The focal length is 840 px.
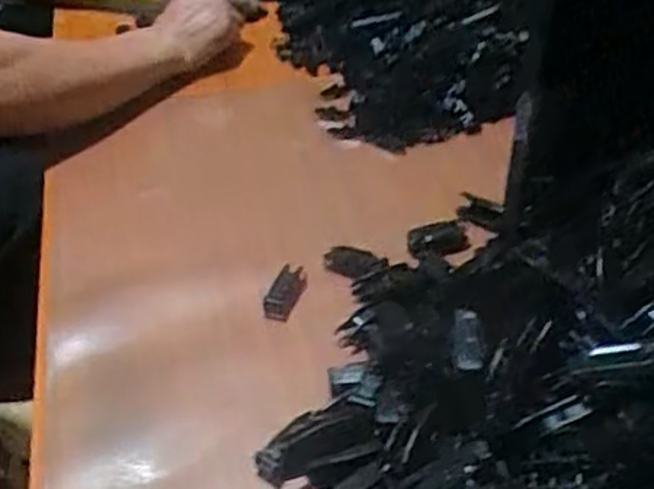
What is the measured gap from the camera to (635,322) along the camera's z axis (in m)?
0.47

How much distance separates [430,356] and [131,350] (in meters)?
0.21

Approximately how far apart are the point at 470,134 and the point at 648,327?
42.5 cm

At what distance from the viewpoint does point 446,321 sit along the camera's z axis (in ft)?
1.75

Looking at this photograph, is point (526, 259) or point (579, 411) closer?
point (579, 411)

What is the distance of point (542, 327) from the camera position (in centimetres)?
50.0

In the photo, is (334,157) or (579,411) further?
(334,157)

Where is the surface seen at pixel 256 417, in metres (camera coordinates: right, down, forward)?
(-0.043, 0.105, 0.505)

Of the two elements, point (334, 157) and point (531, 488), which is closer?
point (531, 488)

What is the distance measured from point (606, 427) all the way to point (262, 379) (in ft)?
0.71

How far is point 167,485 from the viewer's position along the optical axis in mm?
470

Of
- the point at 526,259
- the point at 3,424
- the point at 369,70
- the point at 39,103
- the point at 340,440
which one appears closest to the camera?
the point at 340,440

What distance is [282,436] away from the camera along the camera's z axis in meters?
0.49

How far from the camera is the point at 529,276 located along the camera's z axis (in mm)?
519

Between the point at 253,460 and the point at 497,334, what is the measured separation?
0.16m

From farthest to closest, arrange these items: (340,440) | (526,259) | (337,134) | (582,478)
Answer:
(337,134), (526,259), (340,440), (582,478)

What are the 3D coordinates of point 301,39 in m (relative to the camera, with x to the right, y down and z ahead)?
(-0.032, -0.254, 1.060)

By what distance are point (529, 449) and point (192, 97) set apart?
624 mm

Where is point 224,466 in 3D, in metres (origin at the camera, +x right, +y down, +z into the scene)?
(-0.059, 0.129, 0.479)

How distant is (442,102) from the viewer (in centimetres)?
85.4

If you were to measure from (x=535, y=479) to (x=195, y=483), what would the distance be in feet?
0.61

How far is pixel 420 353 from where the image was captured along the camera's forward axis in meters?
0.51

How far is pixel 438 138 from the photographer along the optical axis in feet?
2.77
